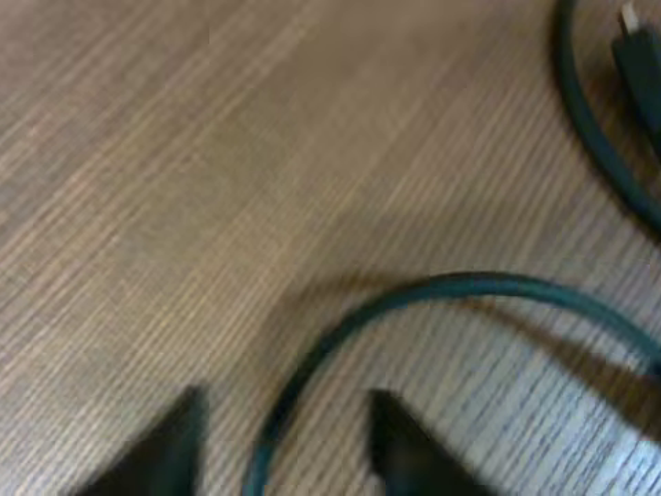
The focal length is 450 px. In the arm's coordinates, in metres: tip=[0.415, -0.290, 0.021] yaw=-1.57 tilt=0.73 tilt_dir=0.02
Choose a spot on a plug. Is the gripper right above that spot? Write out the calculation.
Plug: pixel (647, 69)
Spot straight below the gripper: (294, 404)
Gap right in the image ≈ 0.103 m
Gap up in the image ≈ 0.094 m
Image right, in the arm's axes = (cos(yaw), sin(yaw)) = (cos(-1.57), sin(-1.57)) = (0.001, -1.000)
Image up, in the arm's axes = (-sin(yaw), cos(yaw)) = (1.000, 0.001)
Move = gap right × image right + gap up × image up = 0.103 × (0.001, -1.000) + 0.094 × (1.000, 0.001) = (0.094, -0.103) m
New position = tip + move = (0.415, -0.290) + (0.094, -0.103) = (0.509, -0.393) m
Length of the move = √(0.094² + (-0.103)²) = 0.139 m
Lined up (within 0.02 m)? 0.139 ≥ 0.02, so no
